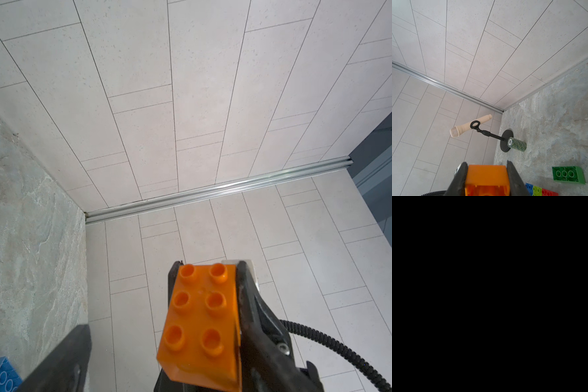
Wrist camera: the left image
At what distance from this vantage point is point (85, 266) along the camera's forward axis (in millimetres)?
577

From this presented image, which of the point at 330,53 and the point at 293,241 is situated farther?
the point at 293,241

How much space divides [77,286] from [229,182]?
55.4 centimetres

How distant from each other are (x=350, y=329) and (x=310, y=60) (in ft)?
2.088

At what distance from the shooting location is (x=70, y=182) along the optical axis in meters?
0.570

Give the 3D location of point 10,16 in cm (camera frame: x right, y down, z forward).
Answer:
(-25.3, -23.0, 27.7)

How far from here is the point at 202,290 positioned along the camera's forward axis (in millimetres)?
92

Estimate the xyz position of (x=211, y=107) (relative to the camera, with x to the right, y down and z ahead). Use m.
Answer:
(0.029, -0.183, 0.508)

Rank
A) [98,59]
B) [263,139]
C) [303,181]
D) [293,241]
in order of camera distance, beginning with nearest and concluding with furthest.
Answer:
1. [98,59]
2. [263,139]
3. [293,241]
4. [303,181]

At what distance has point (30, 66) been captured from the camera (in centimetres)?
32.9

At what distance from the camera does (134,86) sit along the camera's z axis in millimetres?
414

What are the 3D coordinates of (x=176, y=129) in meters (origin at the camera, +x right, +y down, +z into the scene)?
(-0.050, -0.147, 0.534)

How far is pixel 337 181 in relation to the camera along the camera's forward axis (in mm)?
850

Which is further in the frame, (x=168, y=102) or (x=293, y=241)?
(x=293, y=241)

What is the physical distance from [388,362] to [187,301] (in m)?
0.806

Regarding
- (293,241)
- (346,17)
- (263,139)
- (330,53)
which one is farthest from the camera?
(293,241)

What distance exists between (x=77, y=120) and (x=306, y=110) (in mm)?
547

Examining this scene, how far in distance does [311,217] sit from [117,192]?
2.091 feet

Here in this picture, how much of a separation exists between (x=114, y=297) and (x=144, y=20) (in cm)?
63.8

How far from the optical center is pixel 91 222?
73.0 centimetres

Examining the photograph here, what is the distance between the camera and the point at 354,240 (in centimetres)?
75.9

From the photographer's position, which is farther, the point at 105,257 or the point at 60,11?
the point at 105,257

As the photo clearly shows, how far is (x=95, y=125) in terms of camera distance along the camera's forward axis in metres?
0.458
